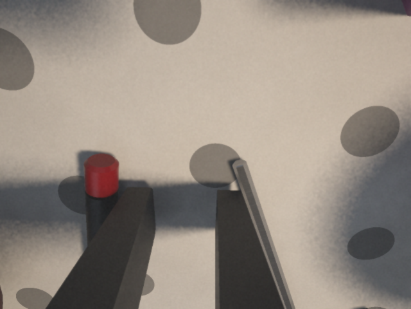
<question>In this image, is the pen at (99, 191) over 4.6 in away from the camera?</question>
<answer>no</answer>
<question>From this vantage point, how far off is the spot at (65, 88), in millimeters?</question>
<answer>approx. 73 mm</answer>
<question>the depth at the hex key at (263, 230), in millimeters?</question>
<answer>approx. 89 mm</answer>
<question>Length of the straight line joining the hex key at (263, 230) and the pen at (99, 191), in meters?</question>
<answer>approx. 0.048 m</answer>
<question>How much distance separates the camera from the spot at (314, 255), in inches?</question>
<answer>approx. 3.9 in</answer>
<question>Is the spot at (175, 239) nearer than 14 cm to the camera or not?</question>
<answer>yes</answer>
